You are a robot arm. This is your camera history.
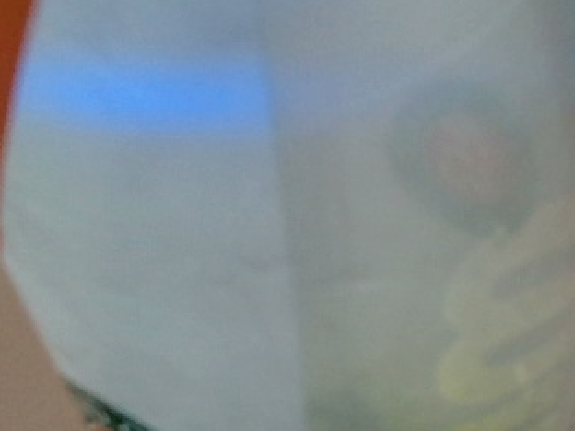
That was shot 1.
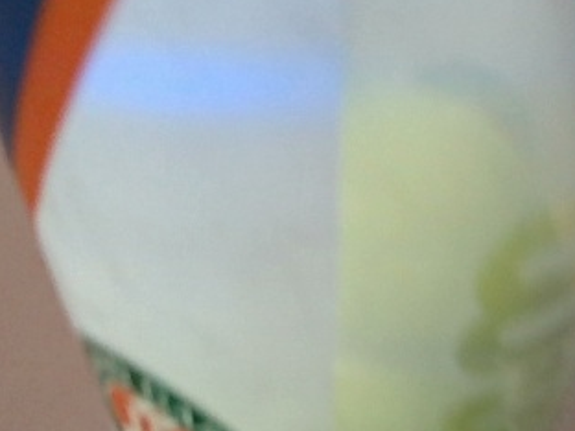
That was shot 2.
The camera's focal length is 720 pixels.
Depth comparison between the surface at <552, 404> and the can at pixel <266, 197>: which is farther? the surface at <552, 404>
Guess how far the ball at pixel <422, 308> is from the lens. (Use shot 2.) 7.5 centimetres
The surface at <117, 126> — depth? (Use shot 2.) 6.8 centimetres
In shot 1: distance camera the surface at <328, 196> 6.2 centimetres
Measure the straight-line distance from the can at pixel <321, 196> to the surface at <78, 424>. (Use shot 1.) 19.3 centimetres
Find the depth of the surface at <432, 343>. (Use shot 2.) 7.9 centimetres
